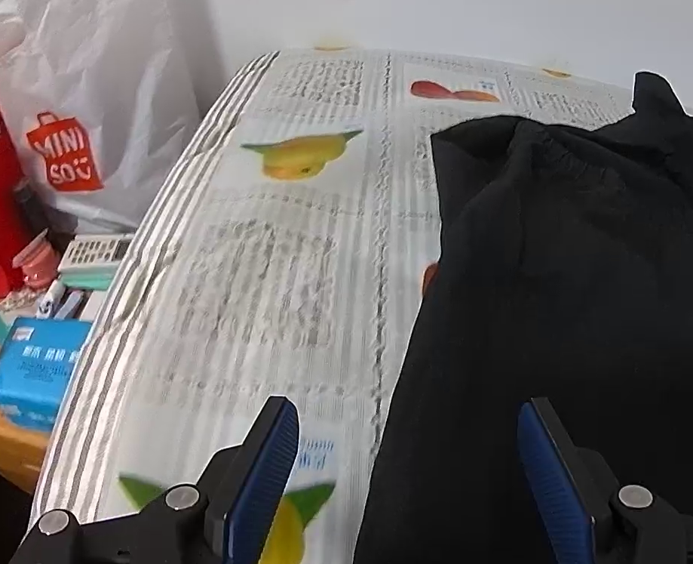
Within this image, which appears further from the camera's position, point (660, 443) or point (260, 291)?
point (260, 291)

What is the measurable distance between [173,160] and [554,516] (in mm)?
476

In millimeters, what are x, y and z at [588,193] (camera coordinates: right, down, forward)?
(137, -51, 235)

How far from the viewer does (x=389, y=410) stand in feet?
0.556

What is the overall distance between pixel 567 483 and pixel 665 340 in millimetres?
145

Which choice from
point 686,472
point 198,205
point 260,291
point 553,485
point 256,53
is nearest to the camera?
point 553,485

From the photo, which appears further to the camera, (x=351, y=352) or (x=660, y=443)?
(x=351, y=352)

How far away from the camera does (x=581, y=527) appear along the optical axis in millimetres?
65

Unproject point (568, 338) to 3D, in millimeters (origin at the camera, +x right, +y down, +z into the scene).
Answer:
(94, 24, 181)

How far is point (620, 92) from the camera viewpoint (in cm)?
42.4

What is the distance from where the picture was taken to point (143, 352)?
20.3cm

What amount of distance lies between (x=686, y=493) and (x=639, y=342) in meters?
0.072

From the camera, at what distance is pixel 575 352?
17.7cm

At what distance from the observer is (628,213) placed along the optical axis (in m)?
0.228

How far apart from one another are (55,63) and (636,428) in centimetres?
50.6

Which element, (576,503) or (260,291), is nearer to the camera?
(576,503)

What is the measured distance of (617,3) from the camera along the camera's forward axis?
0.370 metres

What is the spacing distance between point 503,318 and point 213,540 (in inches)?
5.97

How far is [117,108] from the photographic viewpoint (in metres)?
0.400

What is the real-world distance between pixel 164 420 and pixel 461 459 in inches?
4.77

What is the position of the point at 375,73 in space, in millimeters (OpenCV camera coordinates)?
(22, -194, 402)

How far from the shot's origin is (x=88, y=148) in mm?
409

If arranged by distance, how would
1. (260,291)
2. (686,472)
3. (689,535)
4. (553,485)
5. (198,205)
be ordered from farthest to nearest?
1. (198,205)
2. (260,291)
3. (686,472)
4. (553,485)
5. (689,535)
